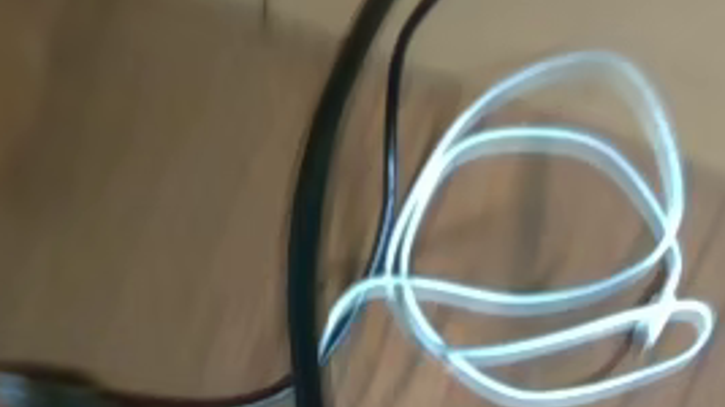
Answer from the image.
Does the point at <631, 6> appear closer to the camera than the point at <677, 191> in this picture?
Yes.
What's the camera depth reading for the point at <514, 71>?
35.0 centimetres.
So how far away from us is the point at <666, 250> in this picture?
36.1 centimetres.
